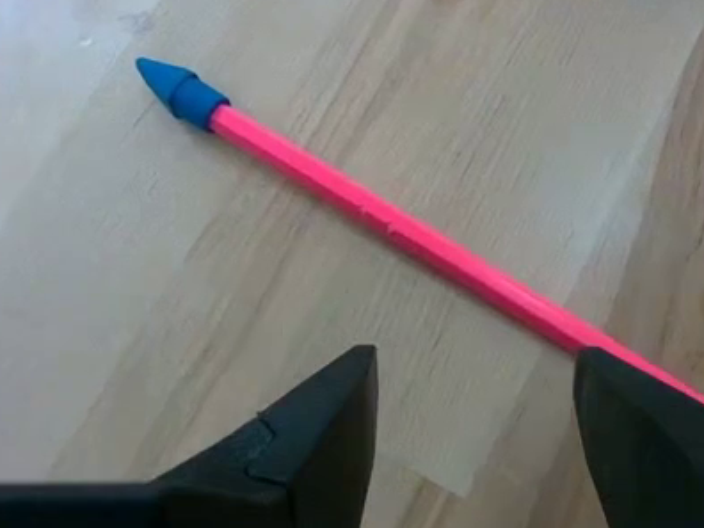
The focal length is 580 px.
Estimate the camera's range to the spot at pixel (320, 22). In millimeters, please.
approximately 159 millimeters

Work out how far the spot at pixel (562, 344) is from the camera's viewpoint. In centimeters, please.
approximately 13.1 centimeters

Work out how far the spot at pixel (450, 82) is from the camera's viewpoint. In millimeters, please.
approximately 151 millimeters

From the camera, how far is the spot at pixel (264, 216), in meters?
approximately 0.149 meters

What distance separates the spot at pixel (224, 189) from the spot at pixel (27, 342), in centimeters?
approximately 5.9 centimeters

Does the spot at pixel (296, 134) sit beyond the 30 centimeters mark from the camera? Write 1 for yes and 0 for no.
0

